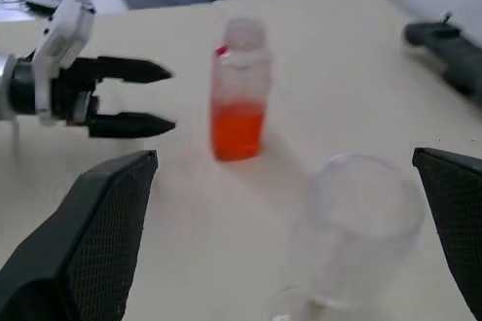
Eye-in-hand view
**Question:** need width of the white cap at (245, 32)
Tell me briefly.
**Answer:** Probably around 0.039 m.

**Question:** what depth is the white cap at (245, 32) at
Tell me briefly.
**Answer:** 0.368 m or so.

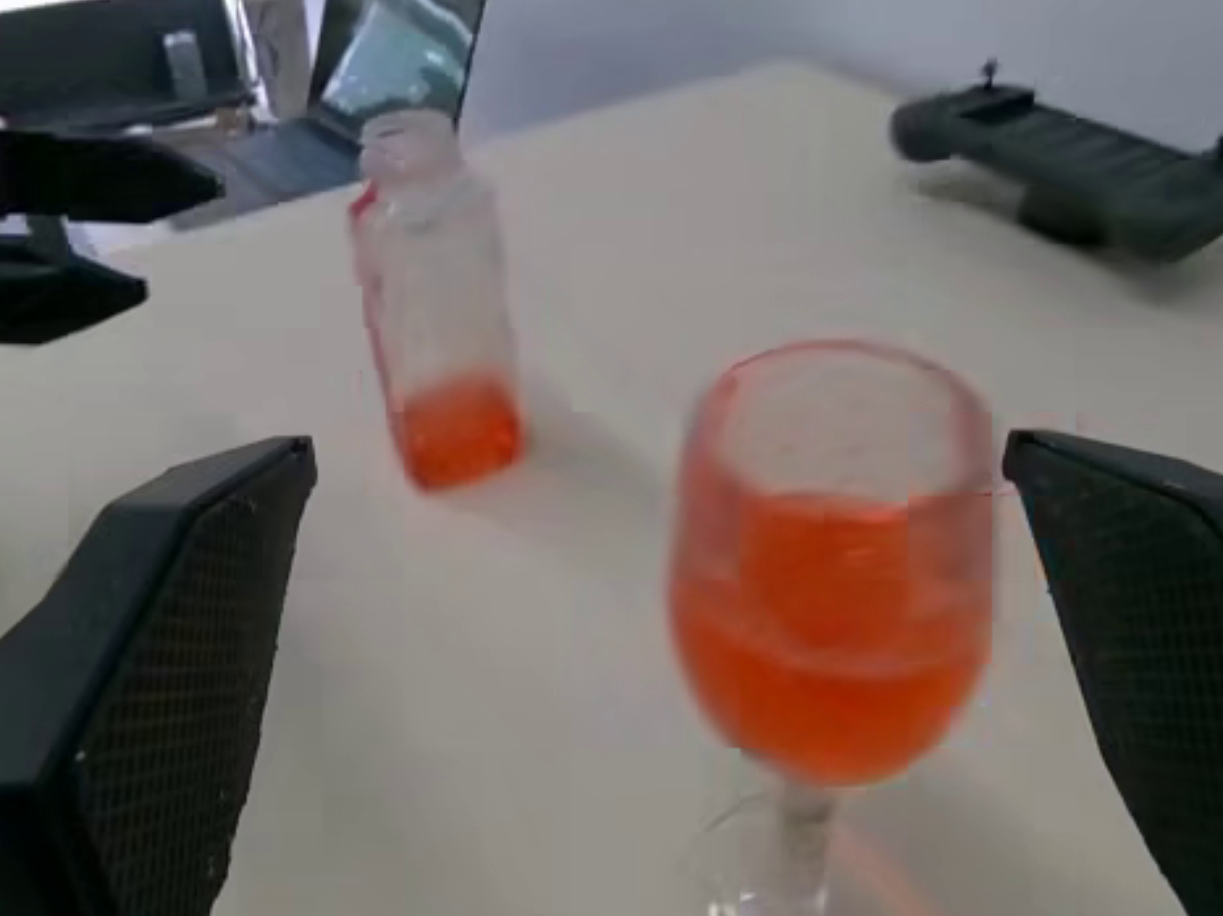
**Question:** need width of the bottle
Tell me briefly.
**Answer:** Probably around 0.054 m.

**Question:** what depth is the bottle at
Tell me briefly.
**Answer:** 0.371 m or so.

